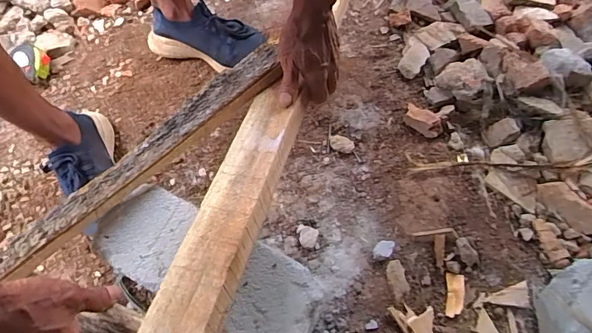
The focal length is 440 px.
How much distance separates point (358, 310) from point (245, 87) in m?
0.34

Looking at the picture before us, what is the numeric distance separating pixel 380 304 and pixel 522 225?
0.26 meters

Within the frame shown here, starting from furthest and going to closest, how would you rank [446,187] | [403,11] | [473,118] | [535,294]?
[403,11], [473,118], [446,187], [535,294]

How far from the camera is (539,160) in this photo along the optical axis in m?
0.75

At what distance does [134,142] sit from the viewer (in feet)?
2.58

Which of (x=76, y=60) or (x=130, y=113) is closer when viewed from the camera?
(x=130, y=113)

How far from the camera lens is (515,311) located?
642 mm

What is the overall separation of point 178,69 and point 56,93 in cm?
26.9

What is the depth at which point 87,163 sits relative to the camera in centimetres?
68.4

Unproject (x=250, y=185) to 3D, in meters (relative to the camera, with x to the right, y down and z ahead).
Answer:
(-0.049, 0.019, 0.465)

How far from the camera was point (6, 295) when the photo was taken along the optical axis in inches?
13.67

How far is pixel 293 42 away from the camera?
52.2cm

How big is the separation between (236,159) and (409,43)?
55.3 centimetres

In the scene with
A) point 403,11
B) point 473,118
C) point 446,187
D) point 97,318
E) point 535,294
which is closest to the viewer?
point 97,318

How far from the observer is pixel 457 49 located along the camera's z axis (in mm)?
889

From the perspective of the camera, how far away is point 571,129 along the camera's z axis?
75.5 centimetres

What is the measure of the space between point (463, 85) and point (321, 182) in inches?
13.09

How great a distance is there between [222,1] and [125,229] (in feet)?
2.11

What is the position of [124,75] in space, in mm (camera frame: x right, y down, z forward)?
(-362, -193, 902)

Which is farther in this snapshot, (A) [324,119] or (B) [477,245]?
(A) [324,119]

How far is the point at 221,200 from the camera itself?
45.8 cm

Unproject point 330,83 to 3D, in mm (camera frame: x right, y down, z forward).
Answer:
(45, -111, 582)

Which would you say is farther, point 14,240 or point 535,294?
point 535,294
